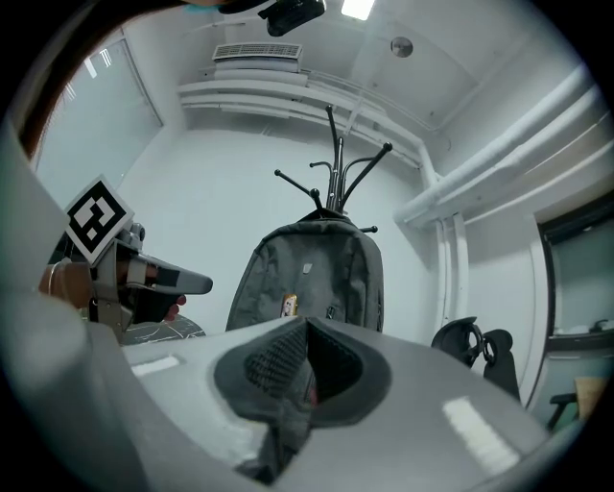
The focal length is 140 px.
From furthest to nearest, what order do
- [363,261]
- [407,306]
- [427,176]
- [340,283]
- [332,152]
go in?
[332,152], [407,306], [427,176], [340,283], [363,261]

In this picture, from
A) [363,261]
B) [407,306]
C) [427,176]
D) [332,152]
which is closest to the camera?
[363,261]

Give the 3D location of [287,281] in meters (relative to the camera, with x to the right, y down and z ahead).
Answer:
(-0.043, 0.077, 0.299)

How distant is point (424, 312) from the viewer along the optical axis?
1234 millimetres

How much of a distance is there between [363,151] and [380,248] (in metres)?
1.197

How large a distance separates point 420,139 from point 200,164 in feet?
7.477

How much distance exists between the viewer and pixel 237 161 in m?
1.198

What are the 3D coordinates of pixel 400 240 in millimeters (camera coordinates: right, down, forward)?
(970, -39, 1361)

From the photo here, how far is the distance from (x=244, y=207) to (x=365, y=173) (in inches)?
40.49

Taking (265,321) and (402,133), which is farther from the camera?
(402,133)

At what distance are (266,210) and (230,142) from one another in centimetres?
94.1

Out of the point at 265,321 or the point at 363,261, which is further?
the point at 265,321

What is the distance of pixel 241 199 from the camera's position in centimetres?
111.9

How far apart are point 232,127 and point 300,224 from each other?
1846 mm

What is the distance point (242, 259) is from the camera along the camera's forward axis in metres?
1.013

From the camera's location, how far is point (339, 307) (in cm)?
22.9

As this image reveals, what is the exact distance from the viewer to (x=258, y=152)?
126.3 cm

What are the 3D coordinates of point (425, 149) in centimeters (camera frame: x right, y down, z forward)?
(121.5, -98.0, 108.5)

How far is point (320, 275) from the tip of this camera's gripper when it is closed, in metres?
0.170

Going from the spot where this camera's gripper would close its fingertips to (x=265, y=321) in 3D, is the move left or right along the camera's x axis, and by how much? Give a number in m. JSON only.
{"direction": "left", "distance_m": 0.082}

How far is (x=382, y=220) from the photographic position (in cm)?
136.5

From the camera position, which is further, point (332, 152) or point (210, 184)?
point (332, 152)

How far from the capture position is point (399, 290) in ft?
4.038

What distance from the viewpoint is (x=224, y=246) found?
3.313 ft

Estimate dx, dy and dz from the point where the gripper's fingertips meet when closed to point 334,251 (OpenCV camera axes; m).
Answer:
(0.057, -0.040, 0.161)

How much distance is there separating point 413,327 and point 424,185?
59.26 inches

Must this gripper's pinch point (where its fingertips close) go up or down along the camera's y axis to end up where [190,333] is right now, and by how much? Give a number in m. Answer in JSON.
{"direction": "down", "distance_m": 0.492}
